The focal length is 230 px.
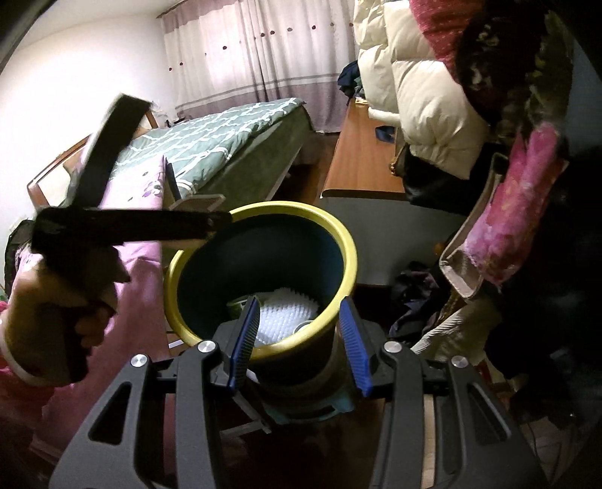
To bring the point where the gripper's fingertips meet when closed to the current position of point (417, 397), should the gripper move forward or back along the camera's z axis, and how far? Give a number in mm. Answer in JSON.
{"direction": "back", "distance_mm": 79}

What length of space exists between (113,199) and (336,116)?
8.807 ft

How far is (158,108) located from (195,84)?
630mm

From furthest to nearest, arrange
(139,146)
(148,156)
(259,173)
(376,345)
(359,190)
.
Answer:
1. (139,146)
2. (148,156)
3. (259,173)
4. (359,190)
5. (376,345)

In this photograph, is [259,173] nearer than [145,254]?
No

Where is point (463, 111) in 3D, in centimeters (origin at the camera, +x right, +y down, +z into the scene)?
(16.0, -13.0, 15.3)

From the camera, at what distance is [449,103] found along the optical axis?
15.9 cm

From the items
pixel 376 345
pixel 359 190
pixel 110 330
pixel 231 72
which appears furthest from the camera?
pixel 231 72

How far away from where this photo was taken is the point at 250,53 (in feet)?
6.958

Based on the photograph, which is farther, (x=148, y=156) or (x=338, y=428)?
(x=148, y=156)

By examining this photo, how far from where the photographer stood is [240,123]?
133.2 cm

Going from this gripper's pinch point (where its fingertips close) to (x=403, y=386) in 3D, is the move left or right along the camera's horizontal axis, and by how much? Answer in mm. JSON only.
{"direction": "right", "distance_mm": 31}

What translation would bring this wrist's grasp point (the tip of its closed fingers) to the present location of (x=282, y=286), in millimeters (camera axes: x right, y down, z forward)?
(-29, 36, 280)

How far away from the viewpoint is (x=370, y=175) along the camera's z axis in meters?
0.615

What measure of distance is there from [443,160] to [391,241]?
0.444m

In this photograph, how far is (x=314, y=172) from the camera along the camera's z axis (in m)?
1.961

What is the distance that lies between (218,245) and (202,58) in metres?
3.403

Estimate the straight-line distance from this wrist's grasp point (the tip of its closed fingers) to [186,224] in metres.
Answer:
0.094

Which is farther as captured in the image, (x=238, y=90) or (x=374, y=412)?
(x=238, y=90)

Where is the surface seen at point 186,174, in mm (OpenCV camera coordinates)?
(-436, -279, 795)

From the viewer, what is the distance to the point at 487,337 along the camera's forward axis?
23.1 centimetres

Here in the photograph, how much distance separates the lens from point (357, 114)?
118.4cm

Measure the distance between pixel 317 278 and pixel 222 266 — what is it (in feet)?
0.491

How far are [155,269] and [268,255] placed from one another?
0.187 metres

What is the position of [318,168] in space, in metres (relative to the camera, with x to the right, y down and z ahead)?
(0.186, -0.700, 2.012)

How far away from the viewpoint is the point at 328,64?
206.4cm

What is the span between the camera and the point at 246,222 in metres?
0.345
